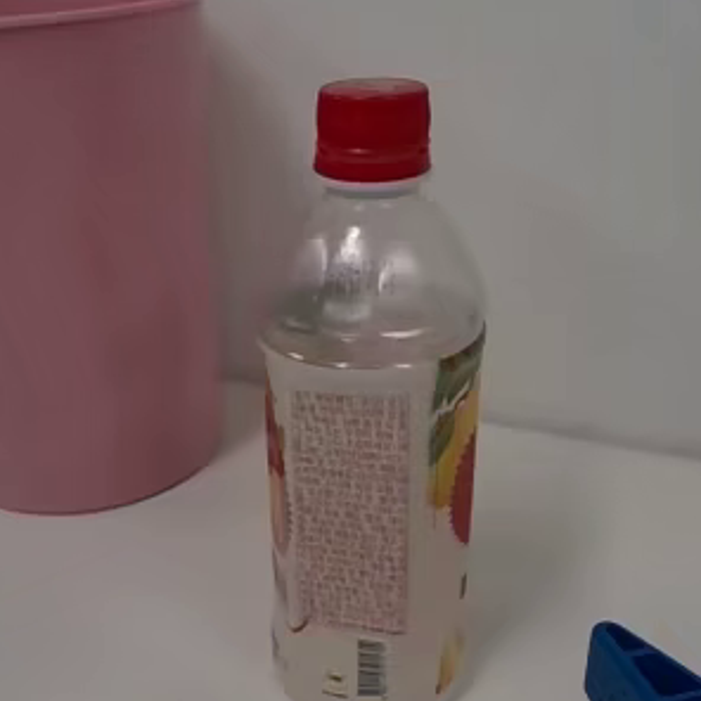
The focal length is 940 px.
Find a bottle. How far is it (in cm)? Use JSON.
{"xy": [375, 351], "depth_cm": 25.4}
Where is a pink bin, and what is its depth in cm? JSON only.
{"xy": [46, 219], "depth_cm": 38.0}
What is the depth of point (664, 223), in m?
0.419
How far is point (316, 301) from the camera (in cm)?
26.0
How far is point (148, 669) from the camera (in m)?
0.348
